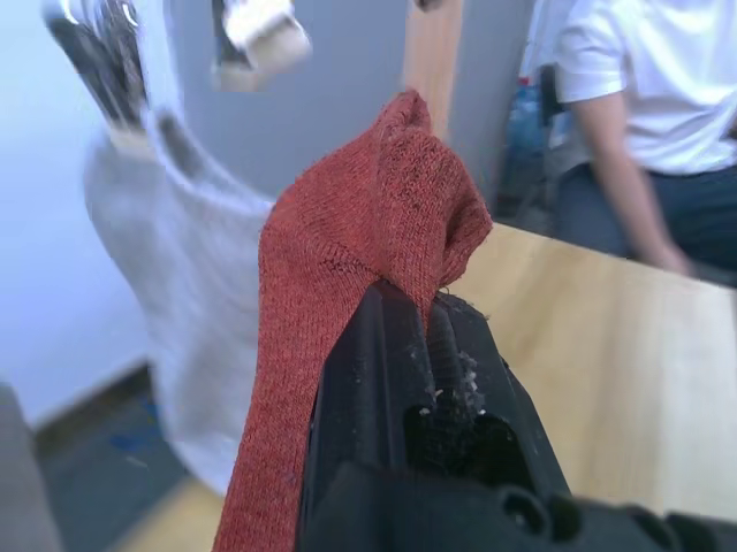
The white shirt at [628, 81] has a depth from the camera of 86.1 cm.
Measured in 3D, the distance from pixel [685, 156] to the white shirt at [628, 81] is 19.0 cm.
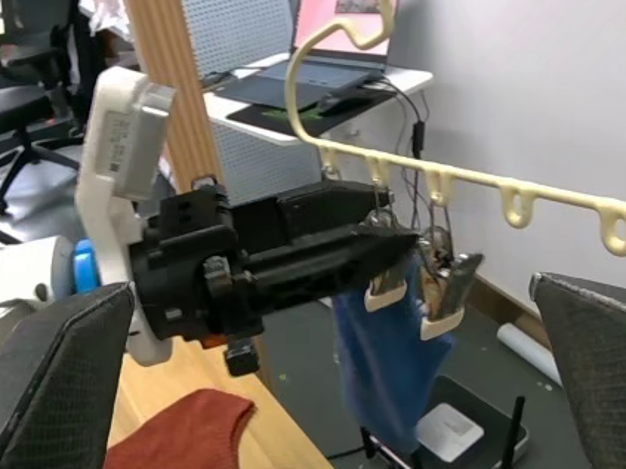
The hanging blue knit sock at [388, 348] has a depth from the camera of 29.3 cm.
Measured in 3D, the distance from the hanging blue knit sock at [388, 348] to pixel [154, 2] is 34.8 cm.
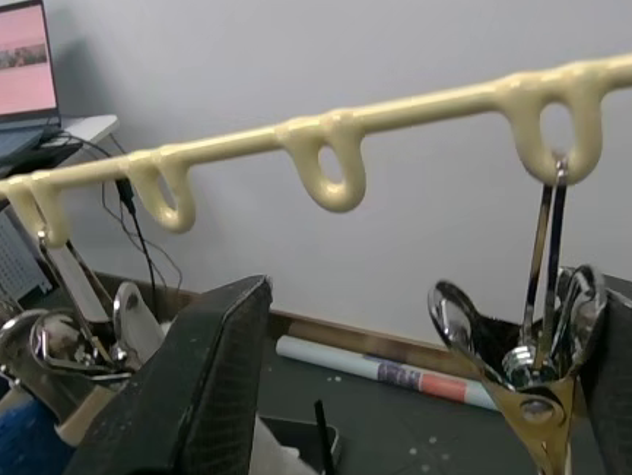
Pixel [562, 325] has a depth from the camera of 8.7 cm.
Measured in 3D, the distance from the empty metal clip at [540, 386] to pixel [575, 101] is 4.6 cm.
